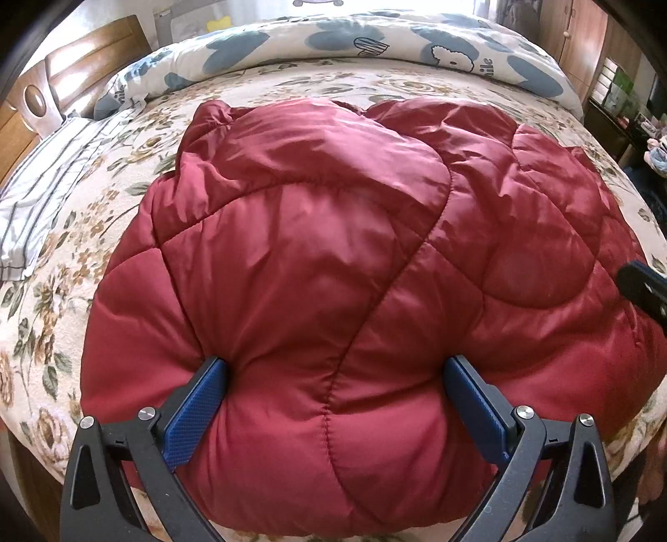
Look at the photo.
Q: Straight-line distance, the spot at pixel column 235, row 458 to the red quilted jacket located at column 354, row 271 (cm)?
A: 9.2 centimeters.
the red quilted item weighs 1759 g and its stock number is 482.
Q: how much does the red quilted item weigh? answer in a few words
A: 1759 g
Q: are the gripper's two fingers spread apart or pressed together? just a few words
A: spread apart
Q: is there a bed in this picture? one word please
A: yes
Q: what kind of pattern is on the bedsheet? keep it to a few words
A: floral with leaves
